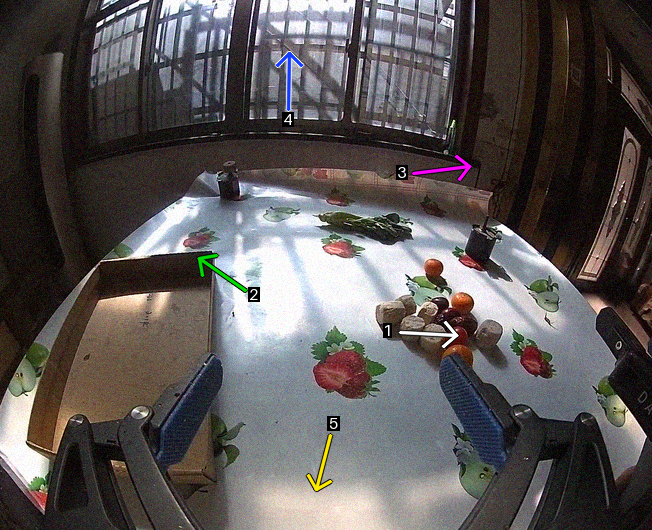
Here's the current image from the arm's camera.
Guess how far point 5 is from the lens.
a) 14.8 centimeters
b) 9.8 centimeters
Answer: a
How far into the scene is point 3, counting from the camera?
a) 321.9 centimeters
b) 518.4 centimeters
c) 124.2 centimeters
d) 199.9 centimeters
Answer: c
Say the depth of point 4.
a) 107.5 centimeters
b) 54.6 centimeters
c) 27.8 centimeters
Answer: a
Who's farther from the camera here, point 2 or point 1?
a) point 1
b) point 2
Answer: b
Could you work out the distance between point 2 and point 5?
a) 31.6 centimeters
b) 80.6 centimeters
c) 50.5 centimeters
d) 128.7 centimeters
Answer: a
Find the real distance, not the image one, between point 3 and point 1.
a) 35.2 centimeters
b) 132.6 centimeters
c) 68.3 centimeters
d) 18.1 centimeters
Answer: b
